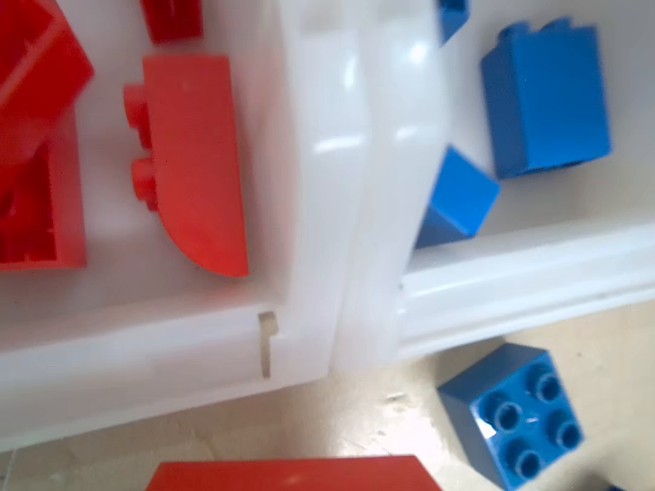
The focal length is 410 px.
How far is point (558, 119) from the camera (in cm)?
12.8
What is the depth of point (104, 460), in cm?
12.4
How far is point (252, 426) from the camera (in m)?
0.132
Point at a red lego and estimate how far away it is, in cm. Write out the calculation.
Position in the image: (180, 111)
Edges: (132, 172), (238, 162)
Size in pixels = √((238 − 132)² + (172 − 162)²) = 106 px
Actual size ≈ 2.4 cm
Distance from the camera = focal length × actual size ÷ size in pixels = 410 × 2.4 ÷ 106 = 9.3 cm
